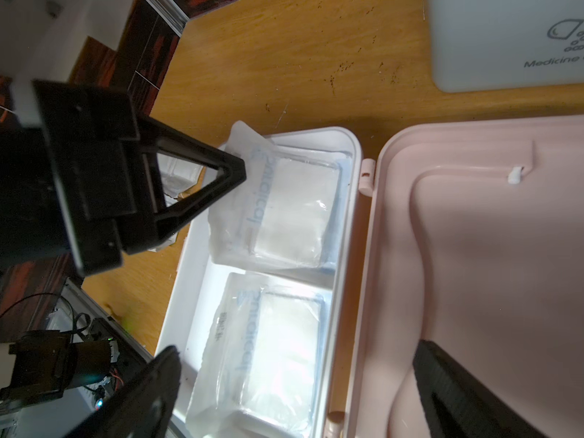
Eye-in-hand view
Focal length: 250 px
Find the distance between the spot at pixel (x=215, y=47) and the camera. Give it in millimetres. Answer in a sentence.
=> The depth of the spot at pixel (x=215, y=47) is 561 millimetres.
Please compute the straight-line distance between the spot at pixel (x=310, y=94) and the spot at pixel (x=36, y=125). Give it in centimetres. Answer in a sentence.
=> A string stretched from the spot at pixel (x=310, y=94) to the spot at pixel (x=36, y=125) would measure 34.3 centimetres.
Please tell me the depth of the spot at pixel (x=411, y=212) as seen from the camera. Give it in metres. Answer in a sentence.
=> The z-distance from the camera to the spot at pixel (x=411, y=212) is 0.165 metres.
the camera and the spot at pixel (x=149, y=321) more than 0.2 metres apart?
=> yes
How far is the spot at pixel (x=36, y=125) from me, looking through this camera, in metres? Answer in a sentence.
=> The distance from the camera to the spot at pixel (x=36, y=125) is 0.088 metres.
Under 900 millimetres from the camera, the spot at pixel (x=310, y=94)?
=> yes
